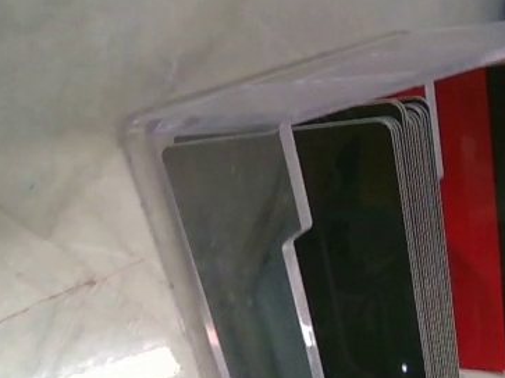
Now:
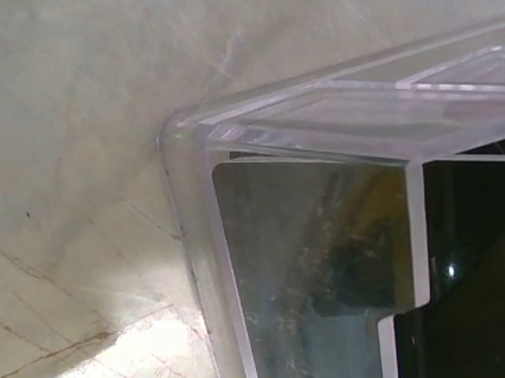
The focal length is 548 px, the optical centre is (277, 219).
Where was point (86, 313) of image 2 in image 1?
[77, 265]
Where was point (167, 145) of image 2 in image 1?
[132, 135]
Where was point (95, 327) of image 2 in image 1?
[84, 276]
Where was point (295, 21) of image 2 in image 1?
[223, 41]
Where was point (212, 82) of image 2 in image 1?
[163, 88]
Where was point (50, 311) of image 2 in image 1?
[50, 263]
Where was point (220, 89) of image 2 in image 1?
[170, 93]
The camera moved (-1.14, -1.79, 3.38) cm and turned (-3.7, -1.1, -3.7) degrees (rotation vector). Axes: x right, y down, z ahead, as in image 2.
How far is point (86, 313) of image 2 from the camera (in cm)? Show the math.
Match in image 1: (77, 265)
Lens distortion: small
Corrected for the turn = (77, 265) rotated by (3.7, 1.1, 3.7) degrees = (88, 217)
Disparity in y = 217 - 313 = -96 px
Pixels from centre = 217 - 219 = -2 px
Depth = (focal length * move down - pixels from centre * move ahead) / disparity = (548 * (-1.79) - (-2) * 3.38) / (-96) = (-980.92 - (-6.76)) / (-96) = -974.16 / (-96) = 10.1 cm
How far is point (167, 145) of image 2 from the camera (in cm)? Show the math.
Match in image 1: (132, 135)
Lens distortion: small
Corrected for the turn = (132, 135) rotated by (3.7, 1.1, 3.7) degrees = (148, 90)
Disparity in y = 90 - 145 = -55 px
Pixels from centre = 90 - 219 = -129 px
Depth = (focal length * move down - pixels from centre * move ahead) / disparity = (548 * (-1.79) - (-129) * 3.38) / (-55) = (-980.92 - (-436.02)) / (-55) = -544.9 / (-55) = 9.9 cm
